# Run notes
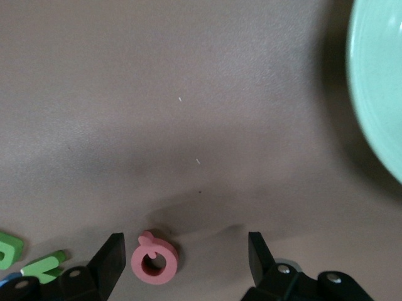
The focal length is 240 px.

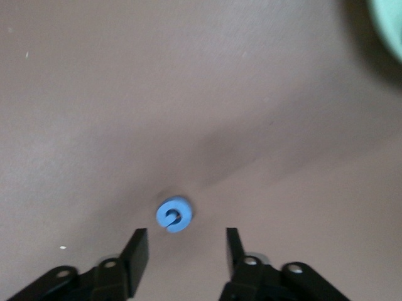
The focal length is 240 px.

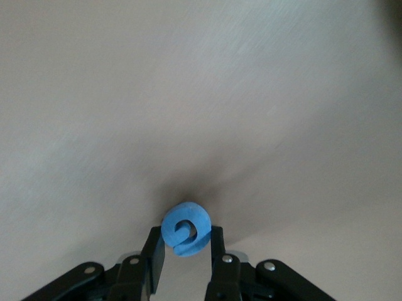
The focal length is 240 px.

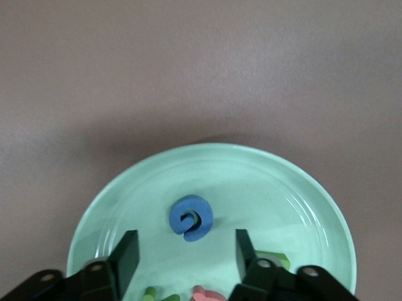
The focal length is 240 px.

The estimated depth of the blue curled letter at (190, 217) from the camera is seventeen centimetres.
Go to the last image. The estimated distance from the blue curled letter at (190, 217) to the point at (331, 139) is twelve centimetres.
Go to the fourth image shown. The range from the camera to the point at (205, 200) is eighteen centimetres.
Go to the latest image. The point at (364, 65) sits seventeen centimetres from the camera.
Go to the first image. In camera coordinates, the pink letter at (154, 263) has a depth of eighteen centimetres.
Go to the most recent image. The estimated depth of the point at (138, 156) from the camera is eighteen centimetres.
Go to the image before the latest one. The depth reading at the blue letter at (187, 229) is fifteen centimetres.
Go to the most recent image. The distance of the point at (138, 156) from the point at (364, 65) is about seventeen centimetres.
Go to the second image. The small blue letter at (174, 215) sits twenty-two centimetres from the camera.
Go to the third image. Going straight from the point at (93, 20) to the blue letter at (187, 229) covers fourteen centimetres.
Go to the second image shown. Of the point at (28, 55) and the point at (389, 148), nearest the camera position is the point at (28, 55).
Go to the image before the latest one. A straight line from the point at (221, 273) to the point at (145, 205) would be eight centimetres long.
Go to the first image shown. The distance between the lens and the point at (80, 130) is sixteen centimetres.
